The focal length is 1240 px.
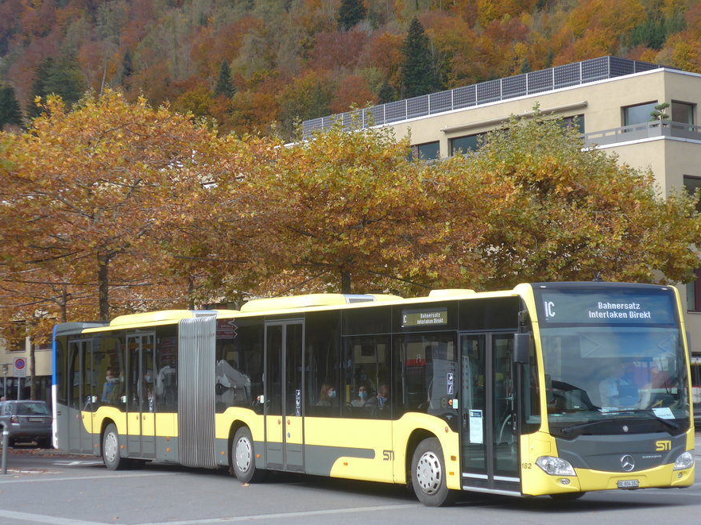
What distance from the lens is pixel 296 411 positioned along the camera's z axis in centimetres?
1884

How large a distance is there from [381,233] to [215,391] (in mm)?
11596

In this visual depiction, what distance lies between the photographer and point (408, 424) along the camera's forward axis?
16.6 meters

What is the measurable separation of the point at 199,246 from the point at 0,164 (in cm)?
874

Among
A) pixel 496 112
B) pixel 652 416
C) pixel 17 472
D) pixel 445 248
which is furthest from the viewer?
pixel 496 112

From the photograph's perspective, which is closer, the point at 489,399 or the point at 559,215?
the point at 489,399

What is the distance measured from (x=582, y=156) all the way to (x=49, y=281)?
16.7m

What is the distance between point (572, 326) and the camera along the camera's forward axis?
1508 centimetres

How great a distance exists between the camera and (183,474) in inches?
889

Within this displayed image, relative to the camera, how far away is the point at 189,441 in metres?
21.7

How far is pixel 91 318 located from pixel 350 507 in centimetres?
3094

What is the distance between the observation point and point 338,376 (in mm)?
18062

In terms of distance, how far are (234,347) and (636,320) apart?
741 cm

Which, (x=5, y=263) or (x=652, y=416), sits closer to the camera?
(x=652, y=416)

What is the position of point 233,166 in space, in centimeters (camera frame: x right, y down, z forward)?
(-281, -231, 2975)

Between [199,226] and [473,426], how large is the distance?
14730mm

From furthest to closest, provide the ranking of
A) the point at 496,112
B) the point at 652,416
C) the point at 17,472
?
the point at 496,112
the point at 17,472
the point at 652,416

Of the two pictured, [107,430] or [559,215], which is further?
[559,215]

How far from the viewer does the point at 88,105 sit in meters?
31.5

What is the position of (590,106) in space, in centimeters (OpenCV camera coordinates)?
(973, -636, 5033)

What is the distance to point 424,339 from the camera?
650 inches

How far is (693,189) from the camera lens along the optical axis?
1808 inches

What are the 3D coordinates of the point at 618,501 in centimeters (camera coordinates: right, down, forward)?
(358, 320, 1649)
